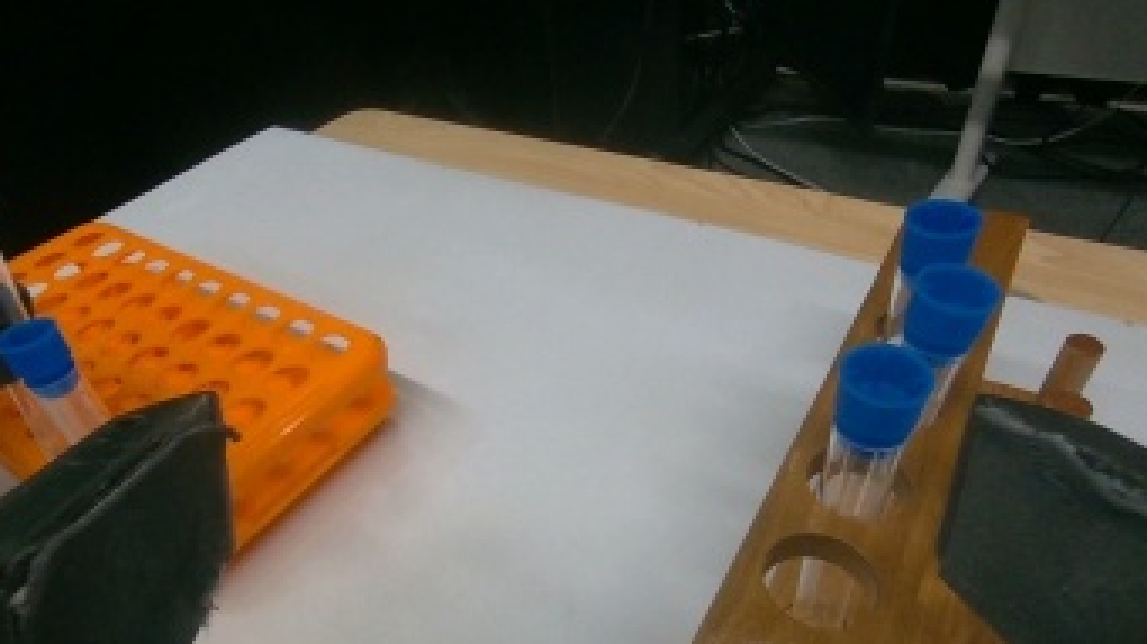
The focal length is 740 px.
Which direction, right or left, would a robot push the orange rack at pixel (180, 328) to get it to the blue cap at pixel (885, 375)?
right
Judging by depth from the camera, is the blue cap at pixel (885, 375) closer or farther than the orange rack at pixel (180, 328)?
closer
